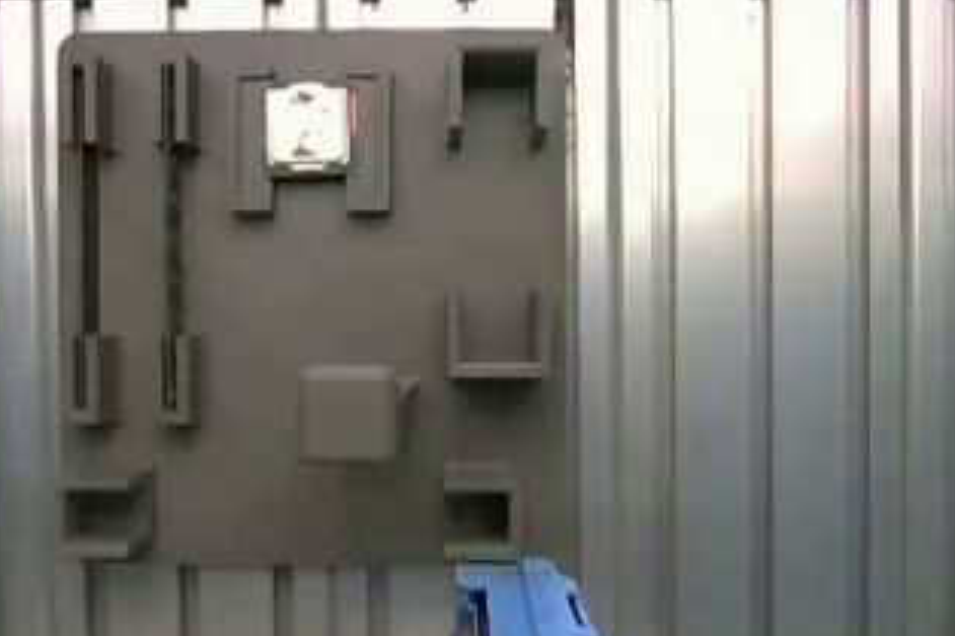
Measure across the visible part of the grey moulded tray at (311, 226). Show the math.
Real span: about 21.6 cm
Edges: (316, 34), (316, 564)
Span in the image = 564 - 34 = 530 px
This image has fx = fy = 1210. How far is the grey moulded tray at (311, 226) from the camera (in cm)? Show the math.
Depth = focal length * real span / span in the image = 1210 * 21.6 / 530 = 49.3 cm
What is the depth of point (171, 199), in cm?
48.3
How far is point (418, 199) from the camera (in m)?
0.49
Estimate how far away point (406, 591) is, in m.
0.50
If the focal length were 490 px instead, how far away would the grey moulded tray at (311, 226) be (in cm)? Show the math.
Depth = focal length * real span / span in the image = 490 * 21.6 / 530 = 20.0 cm
